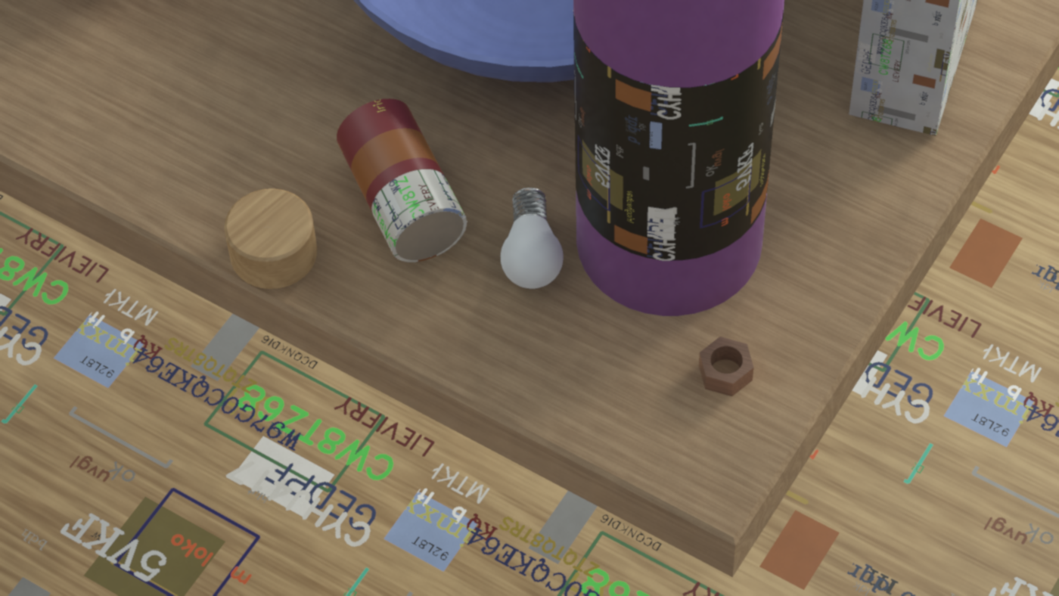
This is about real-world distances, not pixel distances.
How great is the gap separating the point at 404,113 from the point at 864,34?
7.46 inches

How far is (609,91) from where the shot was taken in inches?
38.12

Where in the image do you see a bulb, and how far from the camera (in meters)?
(531, 243), 1.067 meters

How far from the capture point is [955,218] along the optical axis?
3.675ft

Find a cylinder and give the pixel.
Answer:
[271,238]

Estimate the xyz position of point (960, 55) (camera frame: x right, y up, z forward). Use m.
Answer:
(0.183, 0.103, 1.142)

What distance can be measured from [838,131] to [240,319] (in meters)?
0.783

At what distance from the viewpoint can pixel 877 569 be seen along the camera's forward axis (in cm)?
171.7

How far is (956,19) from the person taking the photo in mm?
1057

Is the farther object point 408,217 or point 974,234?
point 974,234

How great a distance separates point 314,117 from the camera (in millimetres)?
1135

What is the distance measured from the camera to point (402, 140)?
108.7 cm

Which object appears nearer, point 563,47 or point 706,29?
point 706,29

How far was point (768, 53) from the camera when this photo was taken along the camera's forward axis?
96.2cm

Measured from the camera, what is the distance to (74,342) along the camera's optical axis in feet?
5.985

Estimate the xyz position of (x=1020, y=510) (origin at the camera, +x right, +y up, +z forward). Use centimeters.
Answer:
(31.7, -13.8, 173.8)

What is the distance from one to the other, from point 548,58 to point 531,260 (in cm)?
11.3

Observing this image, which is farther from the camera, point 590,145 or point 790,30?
point 790,30

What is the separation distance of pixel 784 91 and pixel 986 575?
0.660 m
